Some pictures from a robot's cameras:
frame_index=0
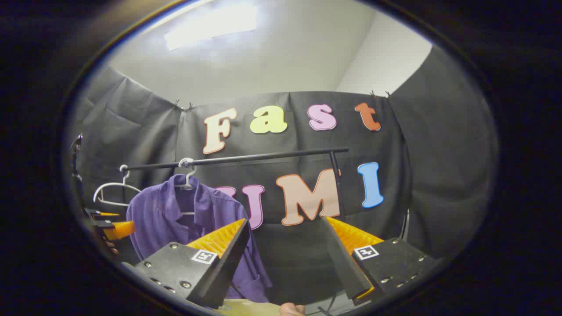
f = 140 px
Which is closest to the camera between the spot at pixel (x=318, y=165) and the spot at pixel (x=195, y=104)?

The spot at pixel (x=318, y=165).

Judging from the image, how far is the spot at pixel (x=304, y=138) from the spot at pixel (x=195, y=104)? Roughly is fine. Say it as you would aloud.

One thousand one hundred forty millimetres.

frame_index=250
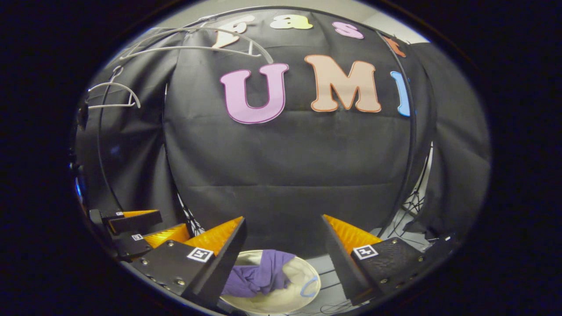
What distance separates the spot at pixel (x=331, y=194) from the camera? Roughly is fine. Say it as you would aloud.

Five hundred ninety-six millimetres.

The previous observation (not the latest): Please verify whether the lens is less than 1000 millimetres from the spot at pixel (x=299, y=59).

No.

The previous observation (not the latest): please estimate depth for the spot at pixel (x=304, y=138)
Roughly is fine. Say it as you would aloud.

Eight hundred twenty-seven millimetres.

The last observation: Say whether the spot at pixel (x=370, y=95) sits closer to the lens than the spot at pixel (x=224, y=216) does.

Yes.

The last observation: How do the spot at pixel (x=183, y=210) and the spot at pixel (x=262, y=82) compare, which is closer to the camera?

The spot at pixel (x=262, y=82).

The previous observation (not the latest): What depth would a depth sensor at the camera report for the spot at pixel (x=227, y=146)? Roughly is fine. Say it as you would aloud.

Eight hundred thirty-seven millimetres.

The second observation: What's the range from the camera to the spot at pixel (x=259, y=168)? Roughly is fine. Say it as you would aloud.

Five hundred seventy-four millimetres.

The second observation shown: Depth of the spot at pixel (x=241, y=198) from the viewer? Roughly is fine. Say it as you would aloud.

Six hundred three millimetres.

